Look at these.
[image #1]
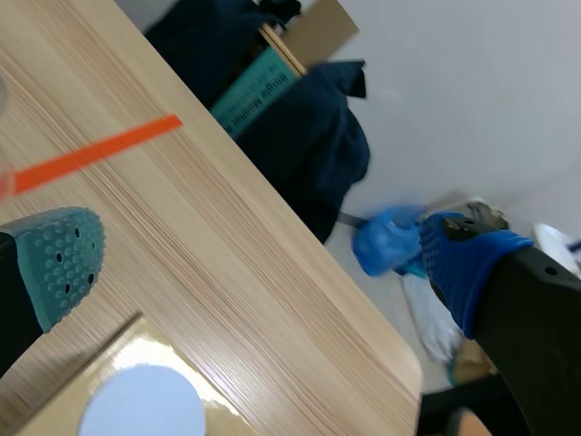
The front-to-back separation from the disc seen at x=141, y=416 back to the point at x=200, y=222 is 9.2 inches.
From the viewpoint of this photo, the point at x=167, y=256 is 16.1 inches away.
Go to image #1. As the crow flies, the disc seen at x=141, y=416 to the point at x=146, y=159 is 11.8 inches.
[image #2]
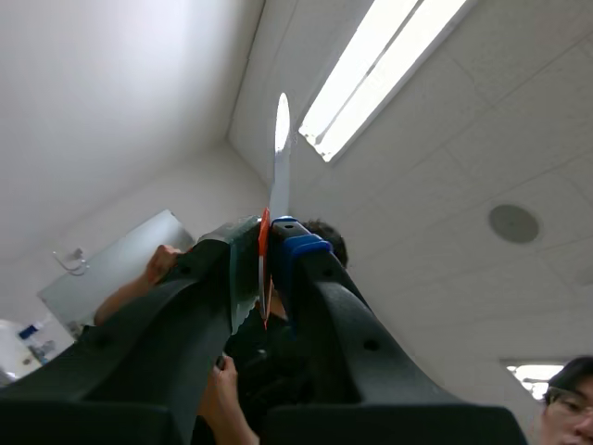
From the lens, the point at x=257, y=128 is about 87.9 inches away.
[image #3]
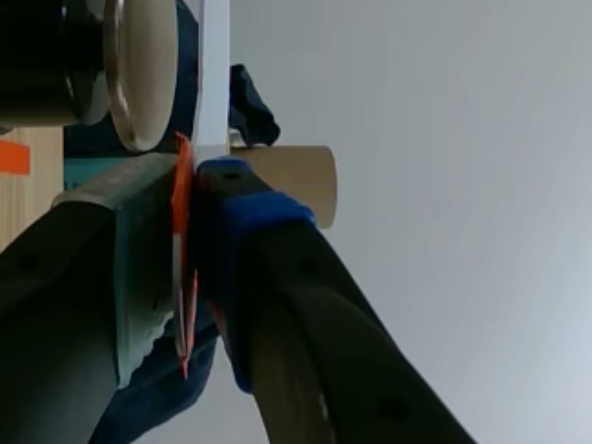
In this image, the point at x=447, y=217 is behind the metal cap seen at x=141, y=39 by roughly 44.4 inches.
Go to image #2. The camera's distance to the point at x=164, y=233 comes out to 94.5 inches.
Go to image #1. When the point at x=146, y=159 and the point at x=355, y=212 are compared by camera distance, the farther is the point at x=355, y=212.
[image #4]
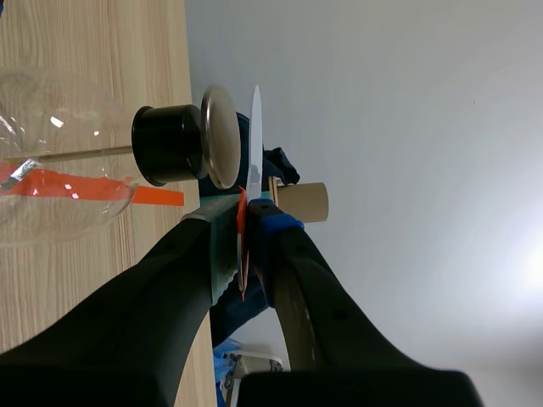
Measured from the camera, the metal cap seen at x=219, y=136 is 5.8 inches away.
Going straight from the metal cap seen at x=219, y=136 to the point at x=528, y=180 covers 51.4 inches.
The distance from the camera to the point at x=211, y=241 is 3.9 inches.
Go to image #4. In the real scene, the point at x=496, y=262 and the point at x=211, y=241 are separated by 63.2 inches, point to point.
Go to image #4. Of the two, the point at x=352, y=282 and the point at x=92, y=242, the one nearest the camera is the point at x=92, y=242.
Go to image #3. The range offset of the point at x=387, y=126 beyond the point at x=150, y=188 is 40.9 inches.
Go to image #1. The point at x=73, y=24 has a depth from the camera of 18.7 inches.
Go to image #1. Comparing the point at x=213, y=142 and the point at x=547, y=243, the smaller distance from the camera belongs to the point at x=213, y=142.
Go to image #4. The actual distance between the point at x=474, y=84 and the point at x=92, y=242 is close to 41.7 inches.
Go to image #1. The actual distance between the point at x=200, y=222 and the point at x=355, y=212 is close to 62.2 inches.
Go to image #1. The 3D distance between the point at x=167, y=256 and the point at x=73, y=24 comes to 12.5 inches.
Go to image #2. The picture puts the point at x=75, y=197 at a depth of 74.6 inches.
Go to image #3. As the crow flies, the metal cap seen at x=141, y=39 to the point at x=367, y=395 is 4.1 inches.
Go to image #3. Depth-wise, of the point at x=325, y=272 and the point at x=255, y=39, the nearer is the point at x=325, y=272.
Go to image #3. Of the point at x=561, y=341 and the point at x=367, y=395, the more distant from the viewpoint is the point at x=561, y=341.
